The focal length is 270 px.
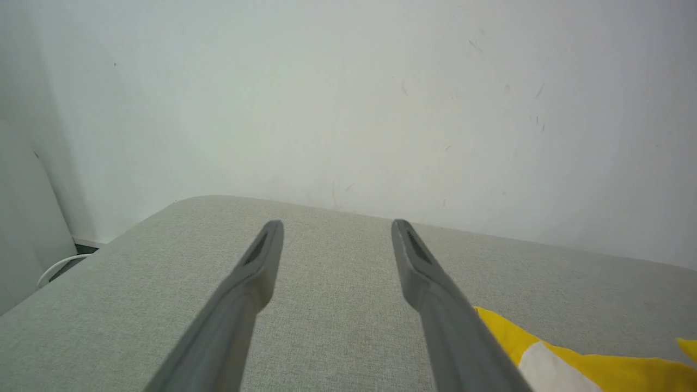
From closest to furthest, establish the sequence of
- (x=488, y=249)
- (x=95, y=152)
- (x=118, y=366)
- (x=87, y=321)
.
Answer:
1. (x=118, y=366)
2. (x=87, y=321)
3. (x=488, y=249)
4. (x=95, y=152)

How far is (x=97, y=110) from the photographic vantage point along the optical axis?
0.638 meters

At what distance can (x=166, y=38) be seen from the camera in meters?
0.549

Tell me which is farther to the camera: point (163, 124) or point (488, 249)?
point (163, 124)

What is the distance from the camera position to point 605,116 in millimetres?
509

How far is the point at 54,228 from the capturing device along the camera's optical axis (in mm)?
749

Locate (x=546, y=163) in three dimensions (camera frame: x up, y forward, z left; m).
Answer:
(0.097, 0.563, -0.432)

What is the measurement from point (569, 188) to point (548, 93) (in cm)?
22.1

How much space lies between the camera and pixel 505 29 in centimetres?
47.0

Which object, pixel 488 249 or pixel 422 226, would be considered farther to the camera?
pixel 422 226

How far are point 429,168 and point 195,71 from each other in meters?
0.560

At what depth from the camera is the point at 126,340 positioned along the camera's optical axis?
22.4cm

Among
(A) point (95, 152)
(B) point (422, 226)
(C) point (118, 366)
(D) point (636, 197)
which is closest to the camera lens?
(C) point (118, 366)

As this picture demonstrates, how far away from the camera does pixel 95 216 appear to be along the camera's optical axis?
79.8 cm

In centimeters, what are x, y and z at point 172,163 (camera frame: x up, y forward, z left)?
(11.6, 68.0, 45.0)

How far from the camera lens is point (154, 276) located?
0.299 meters

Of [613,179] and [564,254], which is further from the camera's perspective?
[613,179]

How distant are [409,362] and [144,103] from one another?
0.766 metres

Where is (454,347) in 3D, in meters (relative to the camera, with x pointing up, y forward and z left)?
(-0.032, 0.060, -0.025)

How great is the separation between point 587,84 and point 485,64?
0.204 m

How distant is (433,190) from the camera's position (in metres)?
0.624

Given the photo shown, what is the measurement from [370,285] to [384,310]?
0.040 metres

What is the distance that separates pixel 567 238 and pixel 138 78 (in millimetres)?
1083
